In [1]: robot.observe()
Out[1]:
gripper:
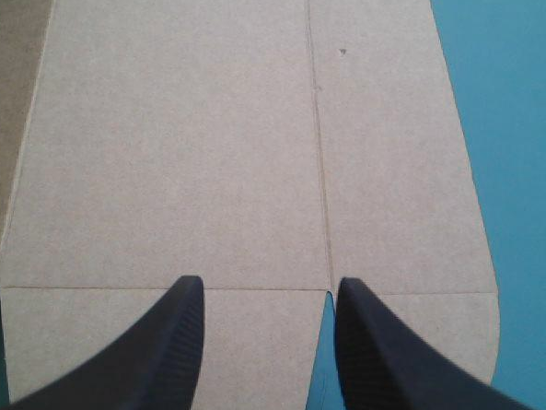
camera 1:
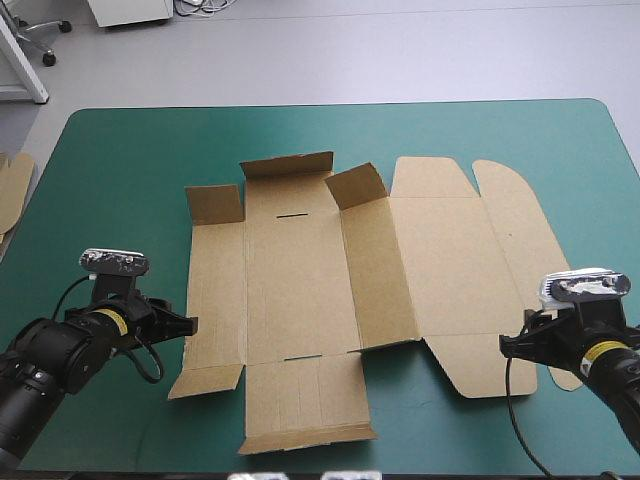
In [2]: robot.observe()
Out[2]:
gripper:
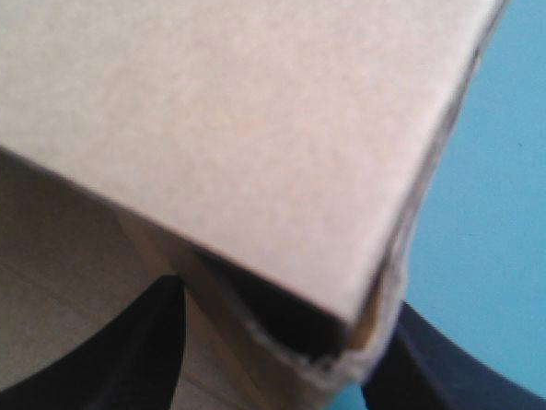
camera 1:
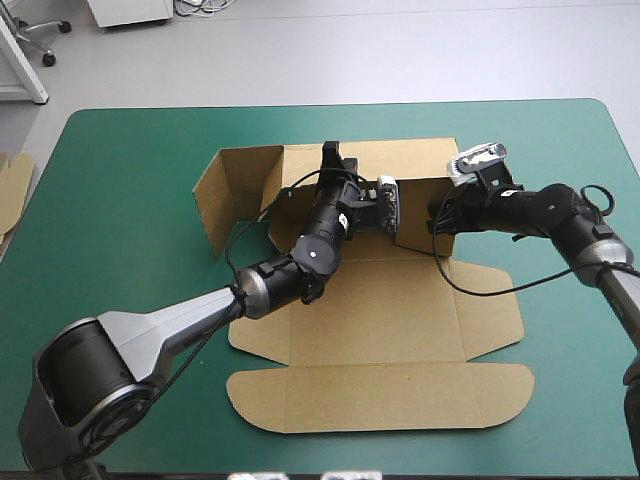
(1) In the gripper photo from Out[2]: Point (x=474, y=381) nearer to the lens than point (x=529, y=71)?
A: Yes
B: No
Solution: A
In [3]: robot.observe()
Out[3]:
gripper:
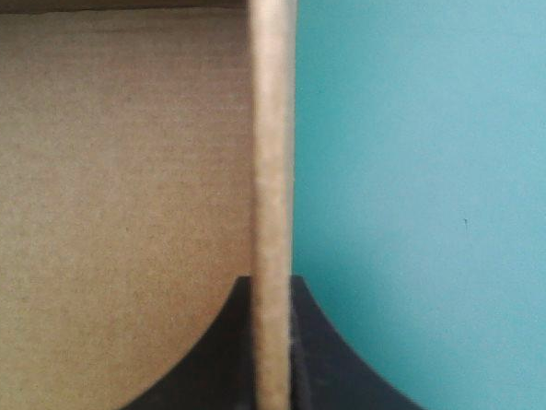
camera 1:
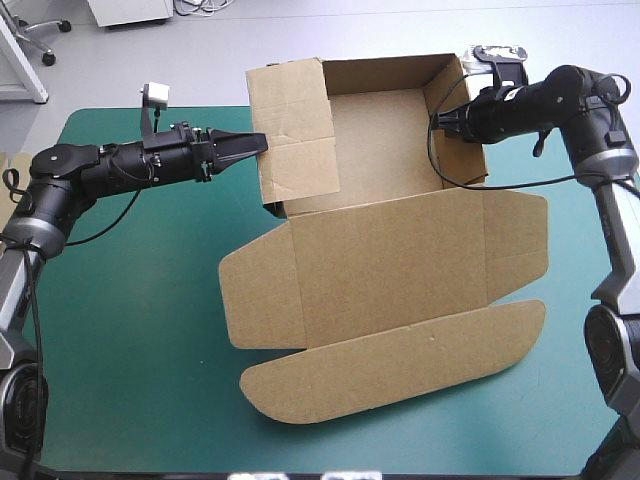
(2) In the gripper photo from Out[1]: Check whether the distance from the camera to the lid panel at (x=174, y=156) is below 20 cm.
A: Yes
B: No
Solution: B
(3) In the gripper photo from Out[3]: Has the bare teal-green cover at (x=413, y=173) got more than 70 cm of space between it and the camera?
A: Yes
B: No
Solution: B
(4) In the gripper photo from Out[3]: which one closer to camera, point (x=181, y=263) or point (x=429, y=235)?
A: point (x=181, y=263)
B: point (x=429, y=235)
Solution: A
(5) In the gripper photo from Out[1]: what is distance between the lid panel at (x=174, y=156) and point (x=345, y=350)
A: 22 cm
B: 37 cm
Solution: A
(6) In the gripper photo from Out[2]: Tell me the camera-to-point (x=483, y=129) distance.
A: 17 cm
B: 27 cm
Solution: B
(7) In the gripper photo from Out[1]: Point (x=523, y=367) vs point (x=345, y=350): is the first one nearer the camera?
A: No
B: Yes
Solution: A
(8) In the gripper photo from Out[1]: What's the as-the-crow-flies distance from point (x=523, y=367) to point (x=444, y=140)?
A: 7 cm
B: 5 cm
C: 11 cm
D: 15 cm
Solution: D
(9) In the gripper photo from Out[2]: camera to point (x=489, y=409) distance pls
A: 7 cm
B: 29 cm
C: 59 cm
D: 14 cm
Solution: A
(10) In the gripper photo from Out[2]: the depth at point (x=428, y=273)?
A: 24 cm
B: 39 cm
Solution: A
